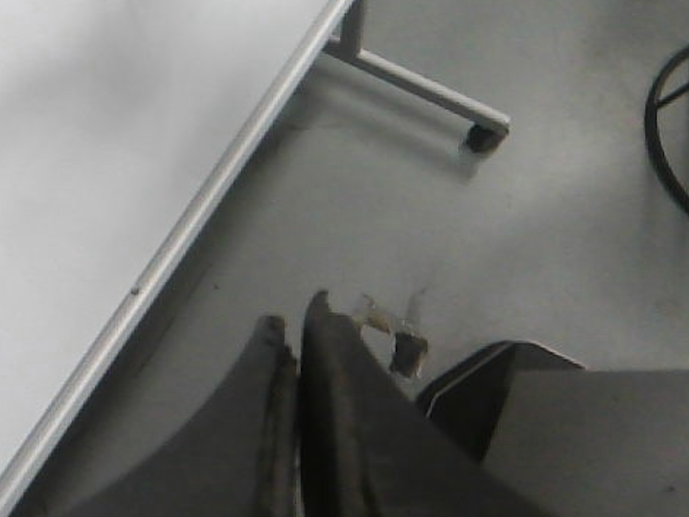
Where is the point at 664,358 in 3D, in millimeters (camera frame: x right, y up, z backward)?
(493, -152, -1157)

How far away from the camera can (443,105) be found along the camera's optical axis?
122.0 centimetres

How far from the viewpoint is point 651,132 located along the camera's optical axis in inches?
51.48

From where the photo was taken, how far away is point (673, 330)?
117.5cm

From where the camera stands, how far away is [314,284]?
1.156 metres

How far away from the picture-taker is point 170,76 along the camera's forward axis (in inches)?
15.77

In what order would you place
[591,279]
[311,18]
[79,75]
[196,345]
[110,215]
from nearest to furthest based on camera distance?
1. [79,75]
2. [110,215]
3. [311,18]
4. [196,345]
5. [591,279]

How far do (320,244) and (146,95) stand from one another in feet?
2.612

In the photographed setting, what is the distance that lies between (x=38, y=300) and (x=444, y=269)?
2.870ft

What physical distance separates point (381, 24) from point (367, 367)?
4.402ft

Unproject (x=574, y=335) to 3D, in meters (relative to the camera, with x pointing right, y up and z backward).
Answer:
(0.358, -0.118, -1.159)

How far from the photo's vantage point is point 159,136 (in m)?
0.405

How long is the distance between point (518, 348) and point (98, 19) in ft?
2.539

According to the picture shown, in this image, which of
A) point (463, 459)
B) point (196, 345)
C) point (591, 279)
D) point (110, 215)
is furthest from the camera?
point (591, 279)

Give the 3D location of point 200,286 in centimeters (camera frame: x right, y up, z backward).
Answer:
(-22.9, -4.5, -113.8)

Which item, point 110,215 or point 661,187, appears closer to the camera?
point 110,215

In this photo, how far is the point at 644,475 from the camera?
604mm

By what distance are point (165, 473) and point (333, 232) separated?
1120 mm

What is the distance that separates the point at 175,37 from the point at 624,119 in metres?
1.107

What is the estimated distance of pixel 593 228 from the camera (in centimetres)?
123.1

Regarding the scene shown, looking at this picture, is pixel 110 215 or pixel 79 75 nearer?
pixel 79 75

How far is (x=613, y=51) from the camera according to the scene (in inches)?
54.08
